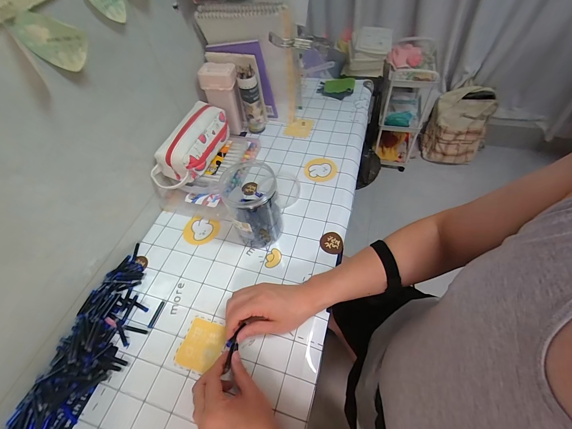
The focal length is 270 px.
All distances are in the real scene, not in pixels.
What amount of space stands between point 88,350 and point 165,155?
1.221 feet

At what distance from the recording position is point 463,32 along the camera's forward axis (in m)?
1.753

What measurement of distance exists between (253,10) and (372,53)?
2.940 ft

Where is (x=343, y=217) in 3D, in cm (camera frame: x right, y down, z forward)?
(12.6, 0.7, 59.3)

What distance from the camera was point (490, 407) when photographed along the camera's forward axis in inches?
8.89

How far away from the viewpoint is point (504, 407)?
0.704 feet

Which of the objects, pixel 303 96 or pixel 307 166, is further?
pixel 303 96

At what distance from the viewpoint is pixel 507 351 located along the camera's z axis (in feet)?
0.739

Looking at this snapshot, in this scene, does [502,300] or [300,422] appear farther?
[300,422]

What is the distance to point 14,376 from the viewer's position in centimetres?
40.8

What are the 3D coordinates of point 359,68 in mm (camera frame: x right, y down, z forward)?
(361, -718, 1326)

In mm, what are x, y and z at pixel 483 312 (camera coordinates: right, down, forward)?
(191, 95, 261)

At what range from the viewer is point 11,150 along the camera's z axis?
1.146ft

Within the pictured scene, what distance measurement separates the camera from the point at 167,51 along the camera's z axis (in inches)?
22.25

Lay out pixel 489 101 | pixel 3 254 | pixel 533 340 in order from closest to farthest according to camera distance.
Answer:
1. pixel 533 340
2. pixel 3 254
3. pixel 489 101

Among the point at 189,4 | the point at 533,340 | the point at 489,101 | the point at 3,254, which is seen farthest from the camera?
the point at 489,101

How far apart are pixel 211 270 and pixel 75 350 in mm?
247

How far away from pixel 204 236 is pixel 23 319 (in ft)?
0.997

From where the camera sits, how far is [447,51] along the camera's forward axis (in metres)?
1.762

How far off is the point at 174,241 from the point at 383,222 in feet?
4.489

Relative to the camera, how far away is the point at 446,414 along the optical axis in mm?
269

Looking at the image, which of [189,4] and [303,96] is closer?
[189,4]

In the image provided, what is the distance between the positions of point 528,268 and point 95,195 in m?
0.608
